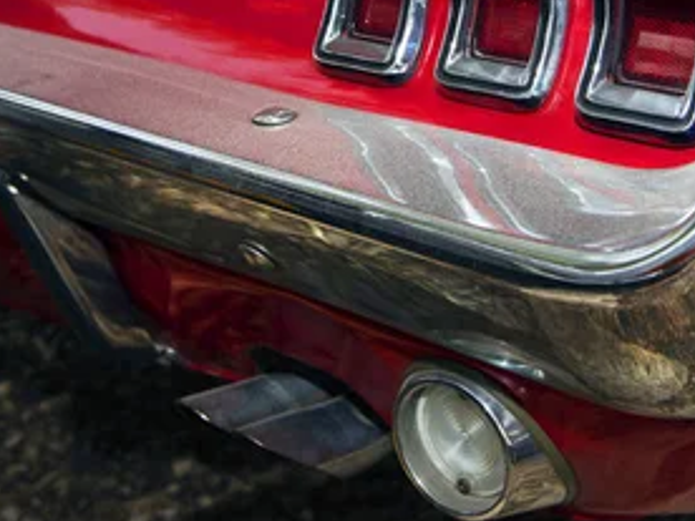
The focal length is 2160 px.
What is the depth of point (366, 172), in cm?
131.3
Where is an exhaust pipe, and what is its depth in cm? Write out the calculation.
Location: (295, 421)
Endpoints: (182, 398), (389, 449)
Size in pixels = √((389 − 182)² + (449 − 398)²) = 213 px
Actual size ≈ 14.1 cm
Depth = focal length × actual size / size in pixels = 2160 × 14.1 / 213 = 143.0 cm
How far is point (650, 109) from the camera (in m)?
1.294
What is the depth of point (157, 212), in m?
1.413
